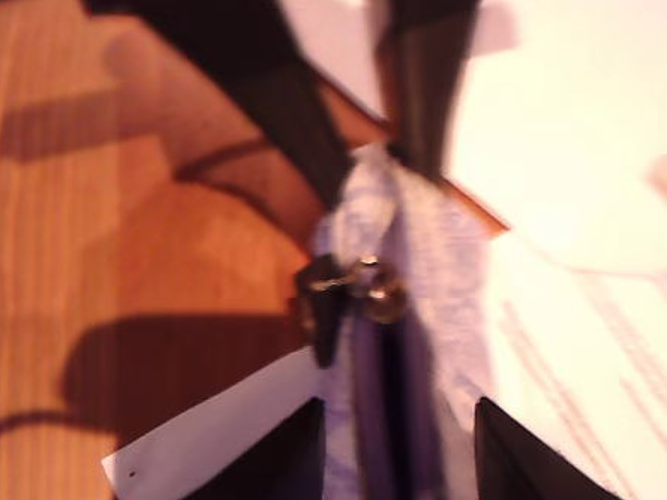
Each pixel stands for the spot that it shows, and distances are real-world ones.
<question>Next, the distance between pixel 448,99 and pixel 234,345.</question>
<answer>Approximately 4.3 inches.</answer>
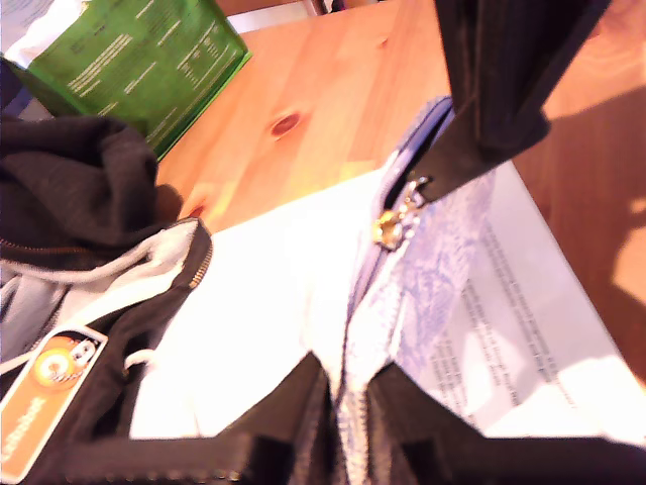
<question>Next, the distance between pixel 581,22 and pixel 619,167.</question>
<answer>Approximately 7.3 inches.</answer>
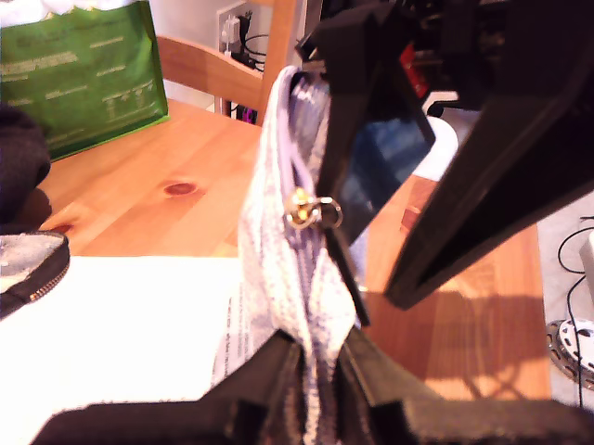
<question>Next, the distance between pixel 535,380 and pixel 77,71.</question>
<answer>Approximately 18.0 inches.</answer>
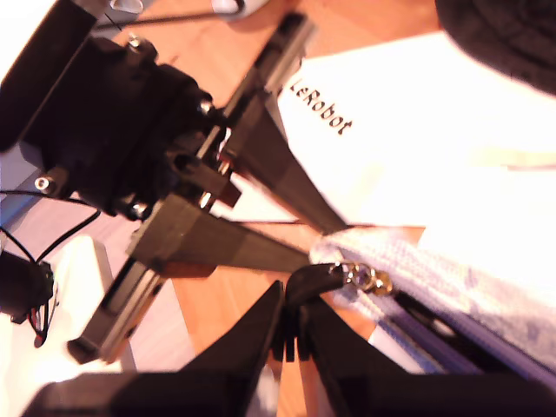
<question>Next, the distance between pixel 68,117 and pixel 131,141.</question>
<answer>Approximately 1.1 inches.</answer>
